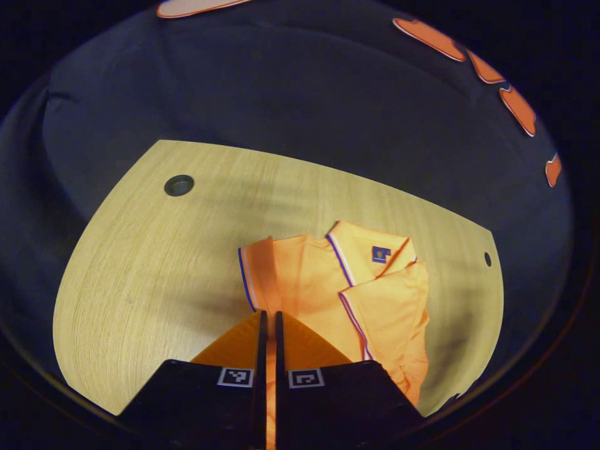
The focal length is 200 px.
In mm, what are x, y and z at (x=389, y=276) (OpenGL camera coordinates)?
(146, -91, -290)

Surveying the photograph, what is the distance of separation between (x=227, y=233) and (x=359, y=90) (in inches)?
13.29

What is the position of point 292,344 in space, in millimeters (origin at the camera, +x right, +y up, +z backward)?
(-1, -76, -93)

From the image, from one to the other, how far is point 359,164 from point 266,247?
347 mm

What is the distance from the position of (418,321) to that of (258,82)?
520 mm

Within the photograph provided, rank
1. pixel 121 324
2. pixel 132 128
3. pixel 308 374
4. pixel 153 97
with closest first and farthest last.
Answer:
pixel 308 374, pixel 121 324, pixel 153 97, pixel 132 128

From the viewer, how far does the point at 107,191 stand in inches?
11.17

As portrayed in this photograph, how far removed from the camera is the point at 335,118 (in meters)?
0.308

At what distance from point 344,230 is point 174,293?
0.278 metres

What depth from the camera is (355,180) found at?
43.6cm

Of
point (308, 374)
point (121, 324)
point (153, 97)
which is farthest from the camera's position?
point (153, 97)

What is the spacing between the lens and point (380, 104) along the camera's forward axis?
25.8 centimetres

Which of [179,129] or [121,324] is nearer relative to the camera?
[121,324]

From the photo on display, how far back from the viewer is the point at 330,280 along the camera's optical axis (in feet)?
0.886

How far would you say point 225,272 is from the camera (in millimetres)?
248

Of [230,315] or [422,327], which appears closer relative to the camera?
[230,315]

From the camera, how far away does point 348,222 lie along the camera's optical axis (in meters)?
0.337

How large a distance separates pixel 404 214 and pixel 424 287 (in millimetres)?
191

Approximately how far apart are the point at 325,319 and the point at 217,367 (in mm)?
202

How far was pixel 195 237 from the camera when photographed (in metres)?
0.267

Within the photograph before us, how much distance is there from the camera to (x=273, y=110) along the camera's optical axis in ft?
0.999

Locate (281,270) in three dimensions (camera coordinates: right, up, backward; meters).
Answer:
(-0.024, -0.072, -0.268)

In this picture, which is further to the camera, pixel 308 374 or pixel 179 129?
pixel 179 129
